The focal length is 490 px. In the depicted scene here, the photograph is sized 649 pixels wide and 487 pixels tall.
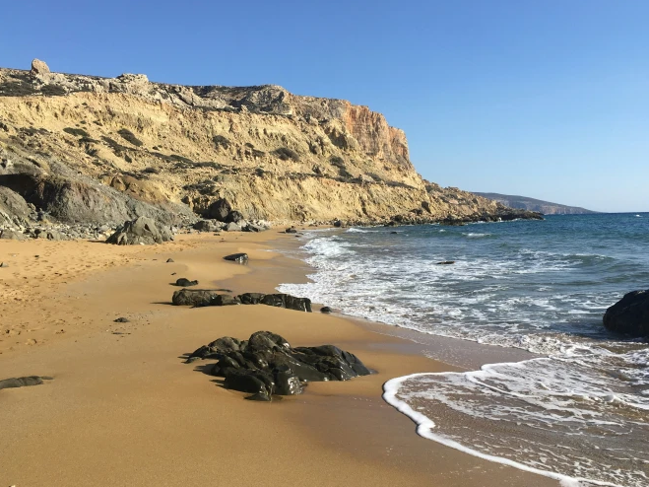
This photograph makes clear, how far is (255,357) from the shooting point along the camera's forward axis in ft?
18.7

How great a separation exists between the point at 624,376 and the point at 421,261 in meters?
13.1

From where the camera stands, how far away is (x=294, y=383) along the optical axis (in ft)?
17.3

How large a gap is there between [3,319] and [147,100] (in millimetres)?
53062

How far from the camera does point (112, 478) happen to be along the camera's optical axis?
3151 mm

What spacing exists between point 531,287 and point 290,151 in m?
54.9

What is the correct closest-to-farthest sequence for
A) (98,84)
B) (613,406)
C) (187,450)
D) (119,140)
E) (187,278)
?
(187,450)
(613,406)
(187,278)
(119,140)
(98,84)

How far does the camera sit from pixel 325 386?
18.1 feet

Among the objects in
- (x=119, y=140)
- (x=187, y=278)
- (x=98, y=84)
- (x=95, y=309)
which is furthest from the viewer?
(x=98, y=84)

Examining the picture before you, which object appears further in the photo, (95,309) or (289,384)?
(95,309)

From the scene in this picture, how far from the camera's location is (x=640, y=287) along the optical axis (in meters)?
12.5

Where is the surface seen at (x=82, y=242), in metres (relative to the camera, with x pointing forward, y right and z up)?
(17.34, -8.60, 0.06)

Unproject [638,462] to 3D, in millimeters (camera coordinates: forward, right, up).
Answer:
(3795, 2440, -1700)

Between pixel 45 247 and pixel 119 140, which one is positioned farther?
pixel 119 140

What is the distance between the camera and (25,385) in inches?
189

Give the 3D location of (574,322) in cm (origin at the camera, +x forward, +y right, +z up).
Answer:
(908, 467, -148)

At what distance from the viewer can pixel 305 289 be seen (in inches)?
510

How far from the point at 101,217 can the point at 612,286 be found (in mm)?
21199

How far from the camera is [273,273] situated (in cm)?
1555

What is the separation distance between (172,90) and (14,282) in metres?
62.8

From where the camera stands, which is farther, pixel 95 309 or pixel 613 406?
pixel 95 309

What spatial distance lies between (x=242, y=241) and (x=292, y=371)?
67.5 feet

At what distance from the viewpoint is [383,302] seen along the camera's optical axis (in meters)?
11.2
